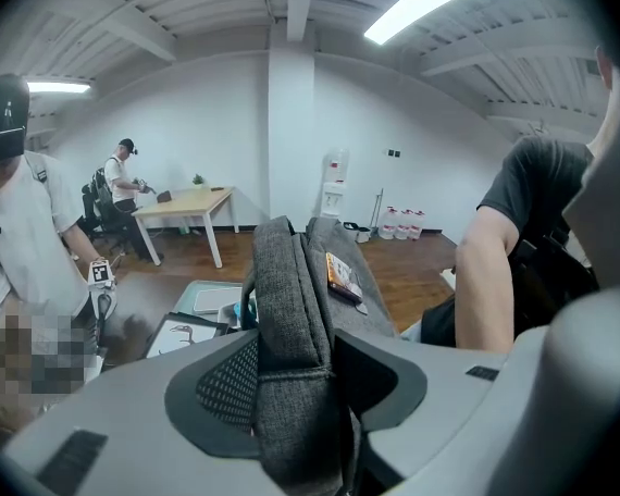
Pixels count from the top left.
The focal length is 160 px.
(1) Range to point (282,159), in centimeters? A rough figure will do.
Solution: Approximately 187 centimeters.
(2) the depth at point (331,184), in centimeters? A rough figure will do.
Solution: About 211 centimeters from the camera.
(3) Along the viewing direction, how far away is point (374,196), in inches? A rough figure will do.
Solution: 101 inches, roughly.
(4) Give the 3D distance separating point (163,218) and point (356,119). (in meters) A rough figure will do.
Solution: Approximately 3.37 meters.
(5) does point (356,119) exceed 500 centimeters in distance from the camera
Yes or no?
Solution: No
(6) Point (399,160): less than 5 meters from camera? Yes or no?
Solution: Yes
